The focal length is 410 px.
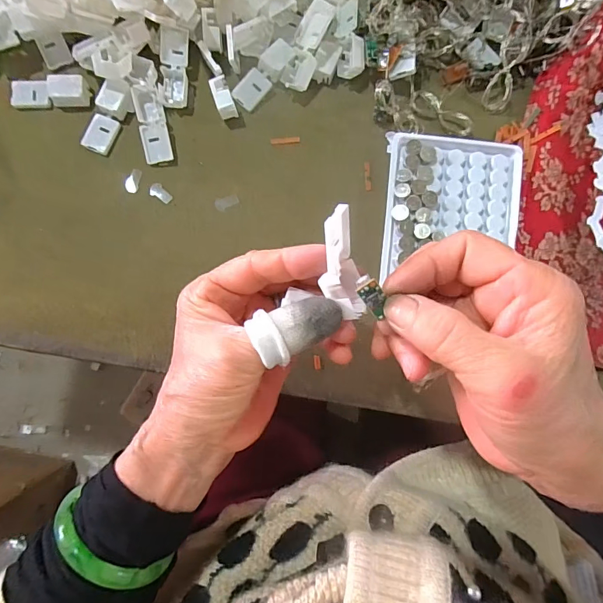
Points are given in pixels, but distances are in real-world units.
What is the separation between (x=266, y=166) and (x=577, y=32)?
0.236 m

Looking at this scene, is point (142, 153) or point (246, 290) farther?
point (142, 153)

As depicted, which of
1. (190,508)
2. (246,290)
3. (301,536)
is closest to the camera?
(246,290)

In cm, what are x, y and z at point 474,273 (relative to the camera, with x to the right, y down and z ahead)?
(7.6, -1.2, 17.7)

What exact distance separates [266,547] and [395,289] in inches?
8.20

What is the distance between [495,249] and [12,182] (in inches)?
12.84

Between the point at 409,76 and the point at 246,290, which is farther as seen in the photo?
the point at 409,76

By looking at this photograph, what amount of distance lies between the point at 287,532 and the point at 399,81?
332 millimetres

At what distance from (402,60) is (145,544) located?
35.6 centimetres

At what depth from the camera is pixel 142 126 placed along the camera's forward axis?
0.297 meters

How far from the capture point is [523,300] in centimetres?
16.3

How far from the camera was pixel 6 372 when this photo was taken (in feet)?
3.282

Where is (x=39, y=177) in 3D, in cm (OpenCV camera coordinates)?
(-19.3, -9.1, 30.1)

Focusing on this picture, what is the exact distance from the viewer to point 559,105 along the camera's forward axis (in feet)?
0.975

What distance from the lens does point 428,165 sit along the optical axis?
295 millimetres

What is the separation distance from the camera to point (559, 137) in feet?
0.981

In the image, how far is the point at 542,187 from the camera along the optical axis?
29.4 cm

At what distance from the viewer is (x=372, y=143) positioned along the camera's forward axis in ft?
1.008

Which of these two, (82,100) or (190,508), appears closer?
(190,508)

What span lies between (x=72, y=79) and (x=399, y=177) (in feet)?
0.816

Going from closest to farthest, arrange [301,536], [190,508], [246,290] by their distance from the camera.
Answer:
[246,290] → [190,508] → [301,536]

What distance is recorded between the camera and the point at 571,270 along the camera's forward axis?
0.963 feet

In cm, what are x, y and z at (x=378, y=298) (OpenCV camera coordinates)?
(3.4, -0.1, 18.1)
